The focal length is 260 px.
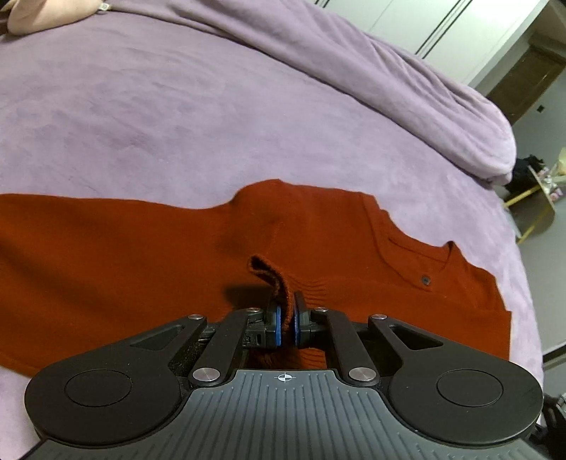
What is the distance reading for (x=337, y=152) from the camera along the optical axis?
0.357 metres

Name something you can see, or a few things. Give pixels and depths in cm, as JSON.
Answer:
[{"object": "rust-red sweater", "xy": [142, 248], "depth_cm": 16.4}]

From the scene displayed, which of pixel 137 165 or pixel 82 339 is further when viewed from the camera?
pixel 137 165

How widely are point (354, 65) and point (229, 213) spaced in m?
0.492

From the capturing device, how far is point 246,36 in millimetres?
453

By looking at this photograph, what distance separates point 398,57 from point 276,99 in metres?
0.578

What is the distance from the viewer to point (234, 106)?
318 millimetres

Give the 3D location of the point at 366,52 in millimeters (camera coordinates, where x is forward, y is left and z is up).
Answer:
(583, -229, 506)

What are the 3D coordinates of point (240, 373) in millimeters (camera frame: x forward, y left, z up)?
(63, 11, -37)

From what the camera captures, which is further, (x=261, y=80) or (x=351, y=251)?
(x=261, y=80)

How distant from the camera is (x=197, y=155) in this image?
24.6 cm

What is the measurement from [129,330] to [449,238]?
44.0 cm

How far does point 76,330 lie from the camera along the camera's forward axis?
0.373 ft

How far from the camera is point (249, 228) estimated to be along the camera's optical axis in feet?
0.682

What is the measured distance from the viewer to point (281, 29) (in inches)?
17.88

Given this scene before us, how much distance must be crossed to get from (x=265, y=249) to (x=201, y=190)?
0.082 m

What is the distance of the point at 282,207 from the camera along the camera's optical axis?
0.223 m

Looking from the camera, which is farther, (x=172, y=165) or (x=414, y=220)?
(x=414, y=220)
